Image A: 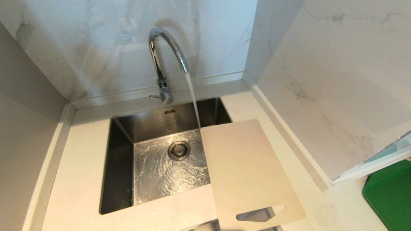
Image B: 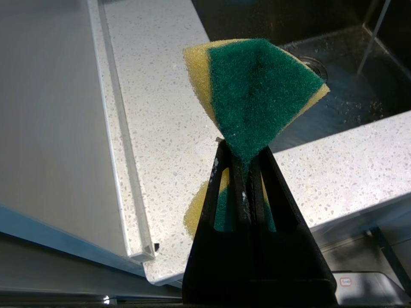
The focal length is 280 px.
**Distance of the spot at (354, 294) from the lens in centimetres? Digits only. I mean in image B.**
78.3

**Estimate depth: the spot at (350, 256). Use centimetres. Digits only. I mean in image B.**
108.1

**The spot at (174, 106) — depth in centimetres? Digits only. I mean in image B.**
39.2

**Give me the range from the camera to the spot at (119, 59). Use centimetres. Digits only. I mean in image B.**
44.5

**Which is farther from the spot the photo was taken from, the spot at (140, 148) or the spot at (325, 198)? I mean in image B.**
spot at (140, 148)

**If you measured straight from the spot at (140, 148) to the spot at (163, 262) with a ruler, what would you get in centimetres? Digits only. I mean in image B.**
14.6

